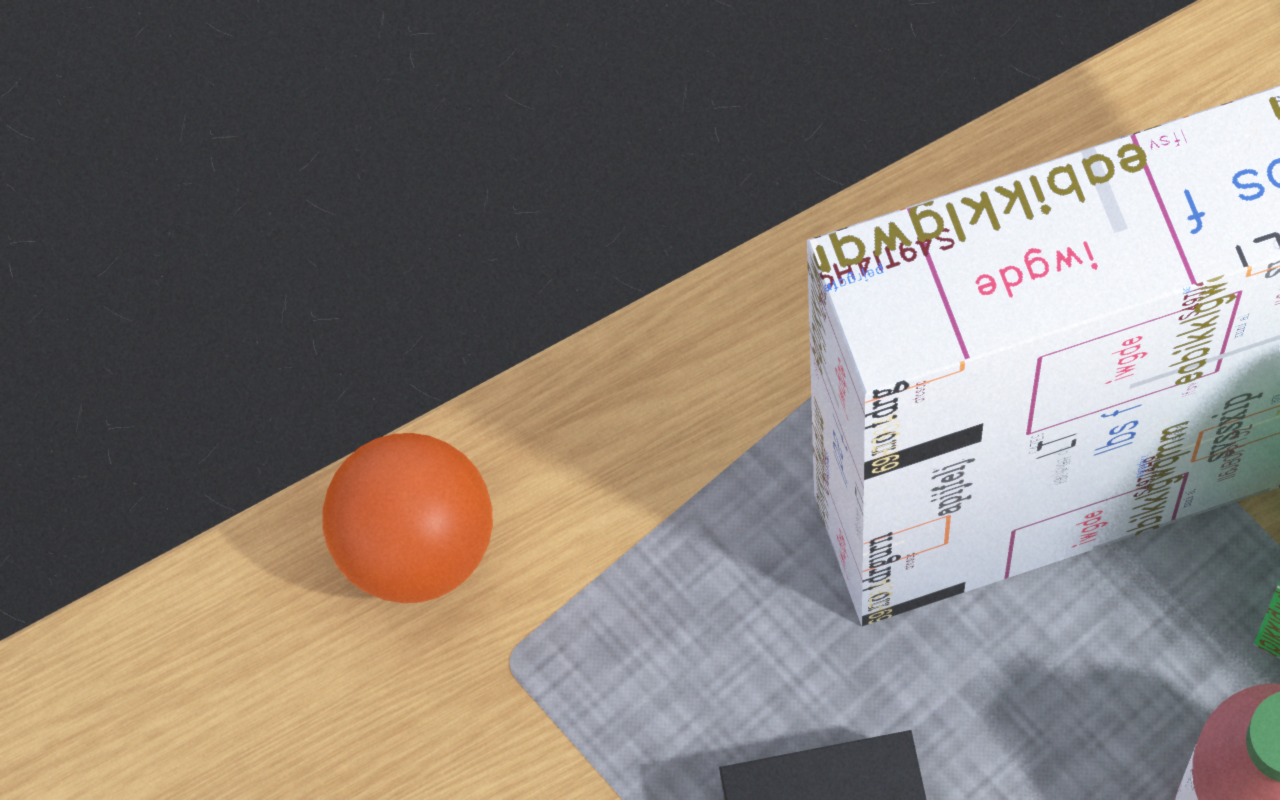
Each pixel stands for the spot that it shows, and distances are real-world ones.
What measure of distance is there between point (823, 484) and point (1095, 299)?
23.9cm

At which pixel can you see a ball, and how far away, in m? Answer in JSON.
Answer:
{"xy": [407, 518], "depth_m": 1.325}

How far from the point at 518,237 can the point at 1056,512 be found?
102.2 centimetres

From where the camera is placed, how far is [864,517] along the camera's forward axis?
48.51 inches

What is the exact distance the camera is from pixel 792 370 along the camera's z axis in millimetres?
1405

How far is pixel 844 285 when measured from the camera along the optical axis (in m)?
1.123

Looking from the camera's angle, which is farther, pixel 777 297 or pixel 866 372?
pixel 777 297

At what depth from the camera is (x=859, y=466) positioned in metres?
1.192

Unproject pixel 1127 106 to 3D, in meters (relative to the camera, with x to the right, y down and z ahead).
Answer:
(0.202, -0.122, 1.435)

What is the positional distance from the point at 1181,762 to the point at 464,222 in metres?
1.039

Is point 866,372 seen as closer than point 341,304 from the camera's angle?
Yes

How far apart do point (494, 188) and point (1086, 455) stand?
3.589 feet

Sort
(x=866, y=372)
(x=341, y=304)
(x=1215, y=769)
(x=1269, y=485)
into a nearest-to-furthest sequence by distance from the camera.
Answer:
(x=866, y=372), (x=1215, y=769), (x=1269, y=485), (x=341, y=304)

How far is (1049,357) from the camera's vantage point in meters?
1.134

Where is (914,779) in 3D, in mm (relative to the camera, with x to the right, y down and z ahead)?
(103, 143, 1304)

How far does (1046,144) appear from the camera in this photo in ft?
4.697

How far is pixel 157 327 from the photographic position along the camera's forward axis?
2281 mm

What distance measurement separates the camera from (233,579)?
4.556ft
